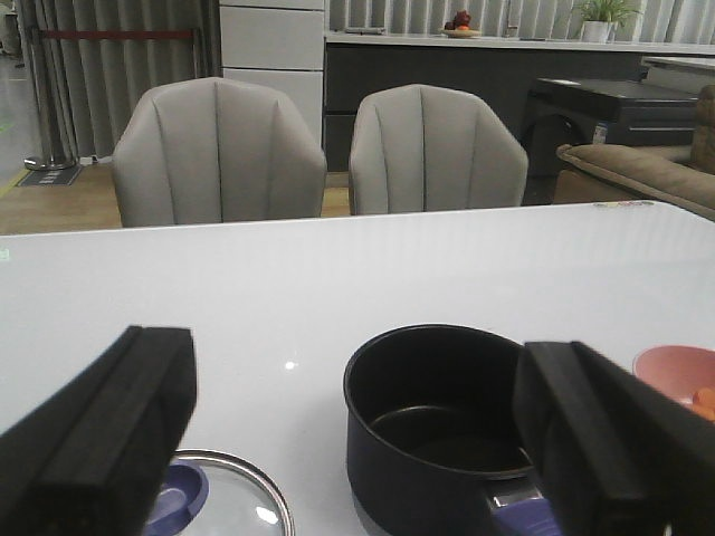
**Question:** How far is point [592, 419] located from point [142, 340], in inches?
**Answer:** ~3.0 in

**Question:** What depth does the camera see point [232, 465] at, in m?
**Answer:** ~0.428 m

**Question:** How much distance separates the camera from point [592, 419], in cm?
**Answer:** ~8.5 cm

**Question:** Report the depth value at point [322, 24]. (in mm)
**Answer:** ~2661 mm

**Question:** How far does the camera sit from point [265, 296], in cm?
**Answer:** ~68.9 cm

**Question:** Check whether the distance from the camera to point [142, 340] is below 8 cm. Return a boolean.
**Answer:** False

